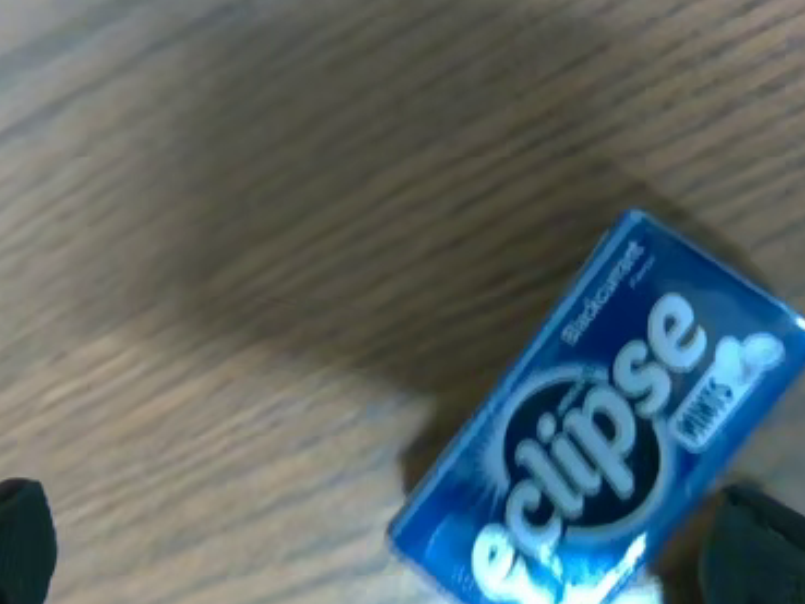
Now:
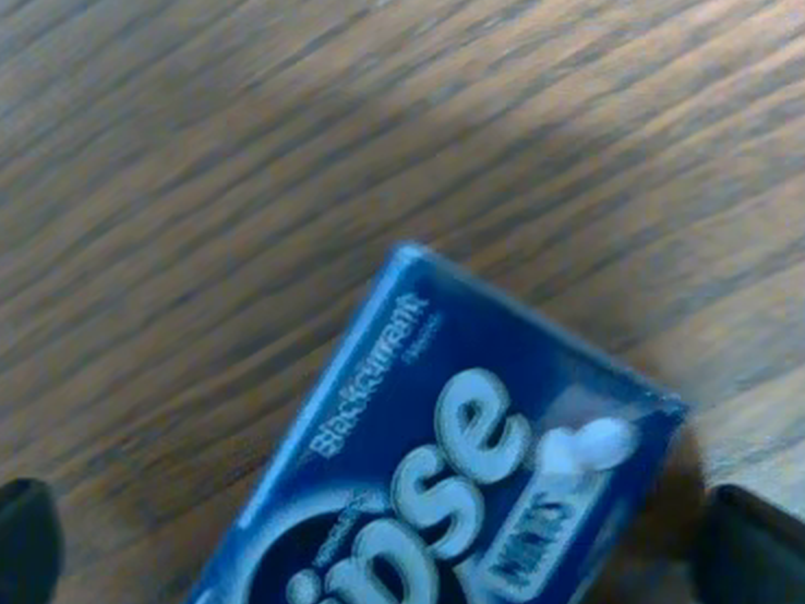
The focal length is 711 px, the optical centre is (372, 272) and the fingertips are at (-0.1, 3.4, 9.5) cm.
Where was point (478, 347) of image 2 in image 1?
[679, 281]
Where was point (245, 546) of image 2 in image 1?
[510, 395]
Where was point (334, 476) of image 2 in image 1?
[573, 357]
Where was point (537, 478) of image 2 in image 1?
[712, 370]
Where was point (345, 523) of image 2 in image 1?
[578, 386]
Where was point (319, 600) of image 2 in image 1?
[556, 433]
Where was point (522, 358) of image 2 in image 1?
[709, 290]
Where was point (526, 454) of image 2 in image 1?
[706, 353]
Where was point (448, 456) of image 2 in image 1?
[652, 349]
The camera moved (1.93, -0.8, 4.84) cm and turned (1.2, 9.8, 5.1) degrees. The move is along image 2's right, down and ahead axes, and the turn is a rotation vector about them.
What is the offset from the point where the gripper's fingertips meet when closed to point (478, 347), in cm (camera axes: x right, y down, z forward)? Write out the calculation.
Match in image 1: (679, 281)
Lens distortion: small
With the camera's turn undone = (679, 281) rotated by (-1.2, -9.8, -5.1) degrees = (544, 274)
Shift in y = 274 - 347 = -73 px
Pixels from centre = 274 - 272 = 2 px
Depth = (focal length · move down - pixels from centre · move ahead) / shift = (711 · (-0.8) - 2 · 4.84) / (-73) = (-568.8 - 9.68) / (-73) = -578.48 / (-73) = 7.9 cm
Right of the camera = (x - centre x) · depth / focal length = (478 - 372) · 7.9 / 711 = 1.2 cm
Down from the camera = (y - centre y) · depth / focal length = (347 - 272) · 7.9 / 711 = 0.8 cm
From the fingertips = (right, down, depth) - fingertips = (1.2, 0.8, 7.9) - (-0.1, 3.4, 9.5) = (1.3, -2.6, -1.6) cm
Would the fingertips close on that exact spot? no
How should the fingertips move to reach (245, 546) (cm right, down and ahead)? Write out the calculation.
Match in image 1: (510, 395)
Lens distortion: small
With the camera's turn undone = (510, 395) rotated by (-1.2, -9.8, -5.1) degrees = (398, 401)
Shift in x = 398 - 245 = 153 px
Pixels from centre = 398 - 372 = 26 px
Depth = (focal length · move right - pixels from centre · move ahead) / shift = (711 · 1.93 - 26 · 4.84) / 153 = (1372.23 - 125.84) / 153 = 1246.39 / 153 = 8.1 cm
Right of the camera = (x - centre x) · depth / focal length = (245 - 372) · 8.1 / 711 = -1.4 cm
Down from the camera = (y - centre y) · depth / focal length = (546 - 272) · 8.1 / 711 = 3.1 cm
From the fingertips = (right, down, depth) - fingertips = (-1.4, 3.1, 8.1) - (-0.1, 3.4, 9.5) = (-1.3, -0.3, -1.4) cm
Would the fingertips close on that exact spot? yes
